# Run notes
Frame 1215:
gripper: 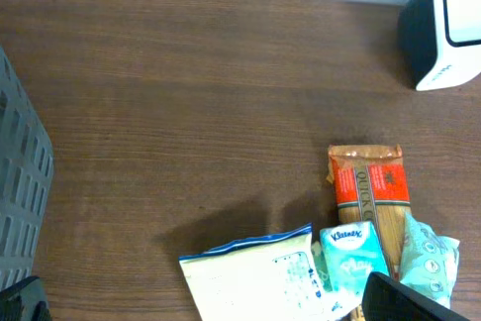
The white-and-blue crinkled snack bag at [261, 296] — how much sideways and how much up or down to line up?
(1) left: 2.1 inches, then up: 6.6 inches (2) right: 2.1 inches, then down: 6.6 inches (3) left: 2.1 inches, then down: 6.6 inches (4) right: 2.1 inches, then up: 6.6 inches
(2) right: 2.1 inches, then down: 6.6 inches
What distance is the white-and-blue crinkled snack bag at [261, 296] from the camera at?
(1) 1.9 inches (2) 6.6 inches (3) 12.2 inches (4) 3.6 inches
(3) 12.2 inches
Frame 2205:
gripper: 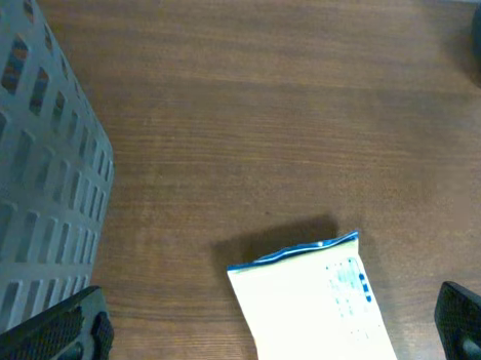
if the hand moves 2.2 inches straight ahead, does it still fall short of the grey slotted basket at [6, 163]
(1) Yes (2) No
(1) Yes
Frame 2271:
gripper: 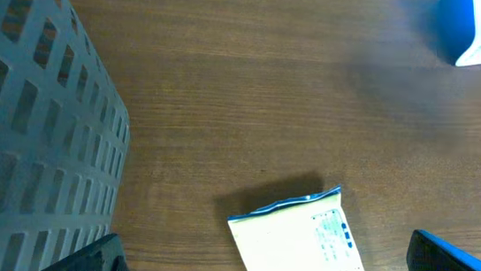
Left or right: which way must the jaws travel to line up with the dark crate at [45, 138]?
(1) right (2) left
(2) left
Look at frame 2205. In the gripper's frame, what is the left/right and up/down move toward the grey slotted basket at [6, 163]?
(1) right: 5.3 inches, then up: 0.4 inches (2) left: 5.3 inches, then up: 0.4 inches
(2) left: 5.3 inches, then up: 0.4 inches
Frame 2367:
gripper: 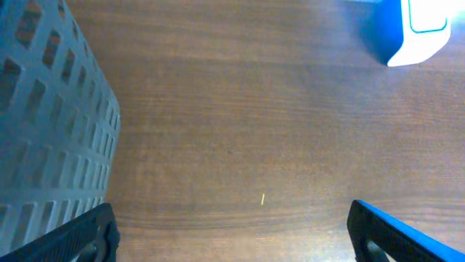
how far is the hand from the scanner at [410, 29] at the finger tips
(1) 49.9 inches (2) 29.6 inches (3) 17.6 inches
(3) 17.6 inches
